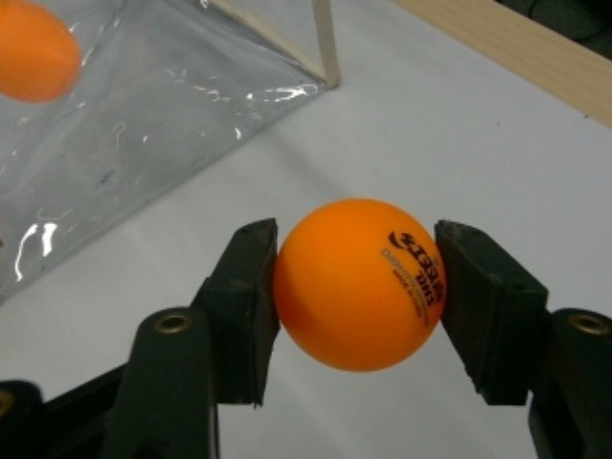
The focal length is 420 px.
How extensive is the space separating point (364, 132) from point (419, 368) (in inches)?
5.81

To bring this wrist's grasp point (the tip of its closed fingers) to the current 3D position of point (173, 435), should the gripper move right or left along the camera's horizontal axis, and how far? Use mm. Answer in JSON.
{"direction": "left", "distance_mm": 28}

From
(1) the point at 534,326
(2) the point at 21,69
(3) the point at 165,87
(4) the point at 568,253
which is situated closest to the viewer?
(1) the point at 534,326

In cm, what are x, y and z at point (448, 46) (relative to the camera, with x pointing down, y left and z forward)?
(-13.7, -10.7, 30.7)

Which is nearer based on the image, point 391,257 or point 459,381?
point 391,257

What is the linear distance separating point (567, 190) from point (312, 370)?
178mm

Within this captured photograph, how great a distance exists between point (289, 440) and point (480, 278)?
0.137m

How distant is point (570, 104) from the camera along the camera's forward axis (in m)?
0.298

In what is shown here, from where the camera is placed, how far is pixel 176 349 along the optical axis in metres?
0.061

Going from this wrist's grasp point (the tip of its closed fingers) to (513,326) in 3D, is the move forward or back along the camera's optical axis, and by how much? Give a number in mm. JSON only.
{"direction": "back", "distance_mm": 44}

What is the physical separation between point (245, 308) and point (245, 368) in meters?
0.010

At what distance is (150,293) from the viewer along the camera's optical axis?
0.214 meters

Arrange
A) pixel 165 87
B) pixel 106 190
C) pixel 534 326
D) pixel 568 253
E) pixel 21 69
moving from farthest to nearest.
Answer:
pixel 165 87
pixel 106 190
pixel 568 253
pixel 21 69
pixel 534 326

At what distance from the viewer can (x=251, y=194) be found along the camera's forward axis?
24.4 centimetres

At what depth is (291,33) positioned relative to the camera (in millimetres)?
315

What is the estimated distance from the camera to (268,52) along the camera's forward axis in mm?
311

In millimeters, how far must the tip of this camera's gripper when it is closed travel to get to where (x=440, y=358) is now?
106

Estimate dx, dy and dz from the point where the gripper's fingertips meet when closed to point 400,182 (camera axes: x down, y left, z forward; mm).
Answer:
(-34, -43, 131)

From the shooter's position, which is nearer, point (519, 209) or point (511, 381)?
point (511, 381)

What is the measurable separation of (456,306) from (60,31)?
187mm

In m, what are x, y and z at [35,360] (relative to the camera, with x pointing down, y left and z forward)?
(0.062, 0.127, 0.199)

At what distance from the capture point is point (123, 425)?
4.8 centimetres

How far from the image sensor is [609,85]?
12.11 inches

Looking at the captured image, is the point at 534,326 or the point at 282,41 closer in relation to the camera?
the point at 534,326

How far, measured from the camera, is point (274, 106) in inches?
11.07

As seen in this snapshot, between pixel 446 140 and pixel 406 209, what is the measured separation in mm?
60

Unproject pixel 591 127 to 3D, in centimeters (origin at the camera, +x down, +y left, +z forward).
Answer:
(-6.6, -18.4, 25.8)
